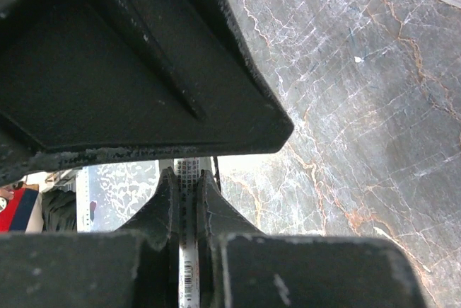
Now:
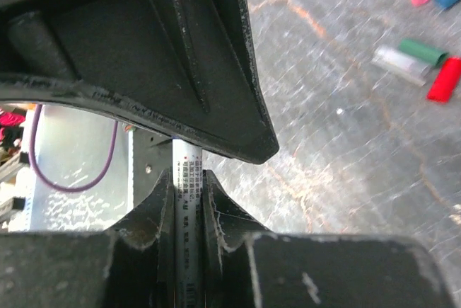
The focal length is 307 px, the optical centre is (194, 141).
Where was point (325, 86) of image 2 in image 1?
[341, 26]
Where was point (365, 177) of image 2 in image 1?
[385, 147]
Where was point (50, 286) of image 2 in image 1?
on the gripper
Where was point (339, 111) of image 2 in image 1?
[357, 60]
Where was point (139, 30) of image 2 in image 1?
moved
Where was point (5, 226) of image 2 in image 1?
[74, 182]
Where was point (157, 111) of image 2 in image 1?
moved
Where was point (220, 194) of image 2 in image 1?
on the gripper
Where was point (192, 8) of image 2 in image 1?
moved
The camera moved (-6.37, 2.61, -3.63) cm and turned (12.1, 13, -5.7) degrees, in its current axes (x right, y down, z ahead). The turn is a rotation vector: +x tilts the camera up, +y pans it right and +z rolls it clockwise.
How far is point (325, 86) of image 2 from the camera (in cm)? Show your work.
In image 1: (341, 26)
Lens distortion: small
Without the rotation = (341, 26) rotated by (-12.1, -13, 5.7) degrees = (264, 111)
Disparity in x = 264 - 325 = -61 px
Pixels from centre = 264 - 194 = 70 px
Depth = (focal length * move right - pixels from centre * move ahead) / disparity = (307 * (-6.37) - 70 * (-3.63)) / (-61) = (-1955.59 - (-254.1)) / (-61) = -1701.49 / (-61) = 27.9 cm
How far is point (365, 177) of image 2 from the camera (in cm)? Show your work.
In image 1: (385, 147)
Lens distortion: small
Without the rotation = (385, 147) rotated by (-12.1, -13, 5.7) degrees = (299, 224)
Disparity in x = 299 - 365 = -66 px
Pixels from centre = 299 - 194 = 105 px
Depth = (focal length * move right - pixels from centre * move ahead) / disparity = (307 * (-6.37) - 105 * (-3.63)) / (-66) = (-1955.59 - (-381.15)) / (-66) = -1574.44 / (-66) = 23.9 cm
